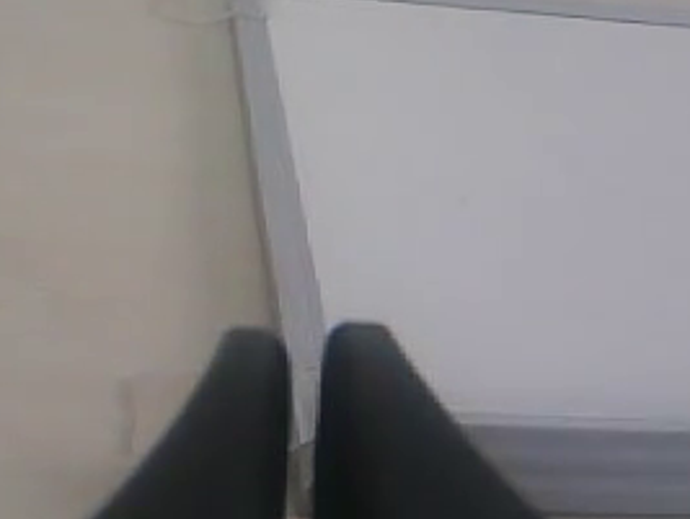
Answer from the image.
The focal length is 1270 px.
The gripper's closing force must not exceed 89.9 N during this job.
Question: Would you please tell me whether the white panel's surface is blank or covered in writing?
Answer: The white panel's visible surface looks blank, with no clear writing on it.

Question: Would you say the whiteboard at pixel (652, 200) lies more than 0.4 m from where the camera is? Reply YES or NO.
Answer: YES

Question: Point (448, 228) and point (476, 112): which of them is farther from the lens? Answer in a sentence.
Answer: Point (476, 112) is further away.

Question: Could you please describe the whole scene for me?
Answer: Two dark, blurry gripper fingers reach up from the bottom of the photo. Behind them, a large white panel with a grey frame fills much of the right side, and a plain beige surface lies to the left.

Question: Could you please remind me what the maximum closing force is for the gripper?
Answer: 89.9 N

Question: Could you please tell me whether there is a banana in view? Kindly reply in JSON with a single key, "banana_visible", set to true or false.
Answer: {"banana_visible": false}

